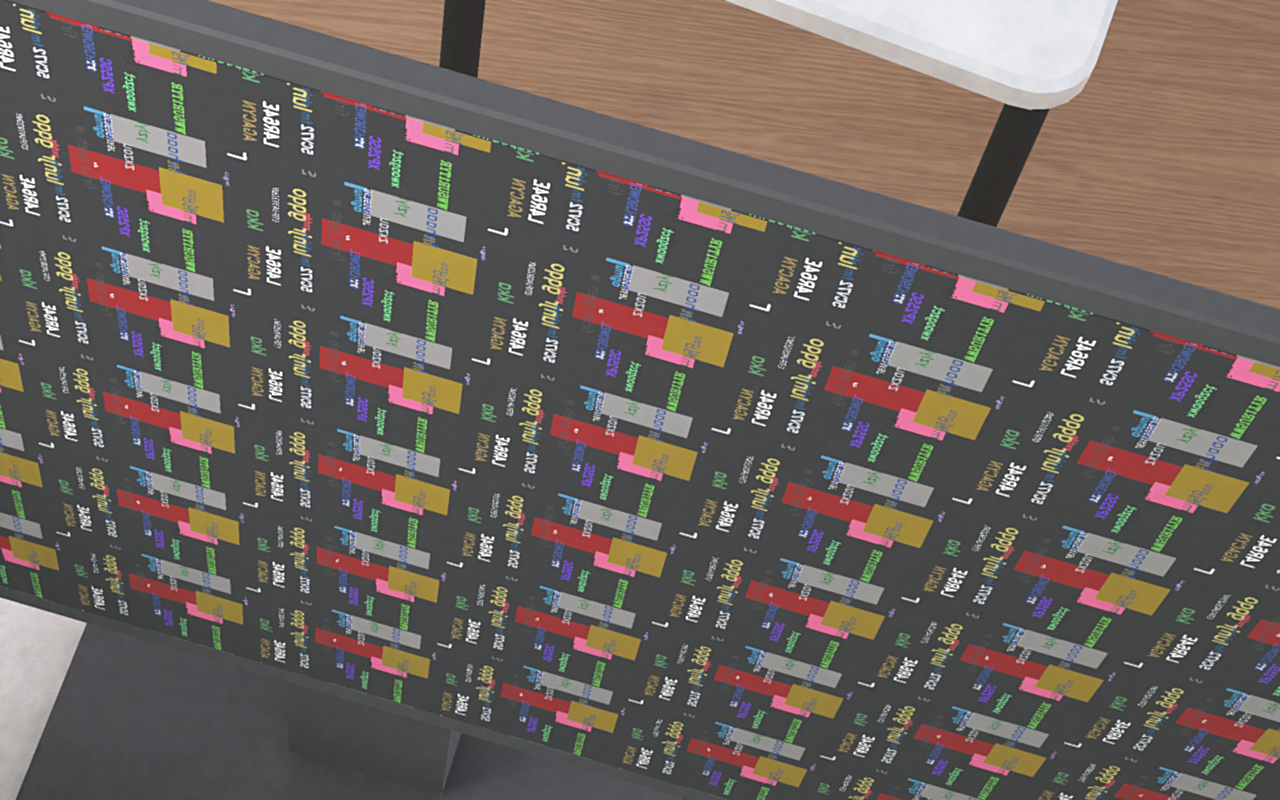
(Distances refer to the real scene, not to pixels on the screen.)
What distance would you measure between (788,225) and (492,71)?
1.63m

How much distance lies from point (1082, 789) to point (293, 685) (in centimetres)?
26.4

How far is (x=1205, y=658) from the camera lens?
639 mm

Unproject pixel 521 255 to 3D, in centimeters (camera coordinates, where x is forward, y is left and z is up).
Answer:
(56.0, 2.5, 3.1)

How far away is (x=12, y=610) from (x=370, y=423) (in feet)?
1.07

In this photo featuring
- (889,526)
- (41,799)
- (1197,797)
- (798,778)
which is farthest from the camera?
(41,799)

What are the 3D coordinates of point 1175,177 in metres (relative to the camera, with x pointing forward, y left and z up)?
(2.162, -0.444, 0.184)

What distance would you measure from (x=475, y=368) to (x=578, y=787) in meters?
0.33

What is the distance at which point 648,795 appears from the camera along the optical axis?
0.91m

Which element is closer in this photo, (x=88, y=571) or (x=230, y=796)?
(x=88, y=571)

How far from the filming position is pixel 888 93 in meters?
2.17

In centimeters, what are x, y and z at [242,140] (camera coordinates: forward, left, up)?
(54.9, 8.4, 5.5)

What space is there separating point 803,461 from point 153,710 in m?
0.37

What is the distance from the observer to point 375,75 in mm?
519

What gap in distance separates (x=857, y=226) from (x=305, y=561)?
26.6cm

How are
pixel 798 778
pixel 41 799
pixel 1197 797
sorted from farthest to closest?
pixel 41 799
pixel 798 778
pixel 1197 797

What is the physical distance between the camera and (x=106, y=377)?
664 mm

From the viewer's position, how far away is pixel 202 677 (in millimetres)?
911

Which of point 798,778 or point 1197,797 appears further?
point 798,778

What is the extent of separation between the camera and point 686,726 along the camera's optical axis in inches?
30.02

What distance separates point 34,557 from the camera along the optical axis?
0.78 metres

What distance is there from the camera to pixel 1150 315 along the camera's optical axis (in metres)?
0.52
